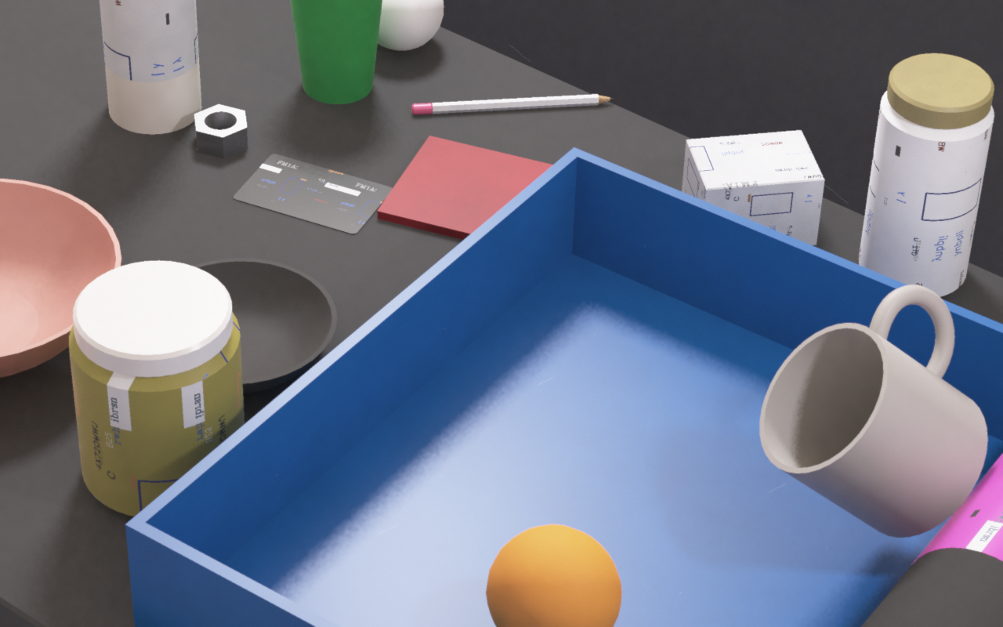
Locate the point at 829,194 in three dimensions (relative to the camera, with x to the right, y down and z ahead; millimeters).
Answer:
(240, -87, 1887)

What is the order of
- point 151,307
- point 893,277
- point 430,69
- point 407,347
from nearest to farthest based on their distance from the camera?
point 151,307, point 407,347, point 893,277, point 430,69

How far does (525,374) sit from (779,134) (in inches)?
9.46

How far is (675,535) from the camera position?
137.0cm

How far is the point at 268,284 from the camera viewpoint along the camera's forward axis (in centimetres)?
150.3

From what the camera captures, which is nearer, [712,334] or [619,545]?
[619,545]

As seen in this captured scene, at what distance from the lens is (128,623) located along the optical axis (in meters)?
1.313

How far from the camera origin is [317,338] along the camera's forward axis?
147.0cm

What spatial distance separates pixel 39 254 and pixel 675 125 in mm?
598

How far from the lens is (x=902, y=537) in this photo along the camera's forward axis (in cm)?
132.2

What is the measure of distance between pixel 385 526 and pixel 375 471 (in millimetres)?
44

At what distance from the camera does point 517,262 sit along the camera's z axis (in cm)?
150.2

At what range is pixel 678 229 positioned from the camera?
1497 millimetres

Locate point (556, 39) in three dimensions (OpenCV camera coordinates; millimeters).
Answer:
(43, -211, 1985)

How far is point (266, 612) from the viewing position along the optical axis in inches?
48.40

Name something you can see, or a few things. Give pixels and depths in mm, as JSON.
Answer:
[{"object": "tile", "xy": [456, 187], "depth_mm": 1604}, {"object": "mug", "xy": [903, 433], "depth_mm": 1270}]

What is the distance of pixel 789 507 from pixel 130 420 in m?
0.356
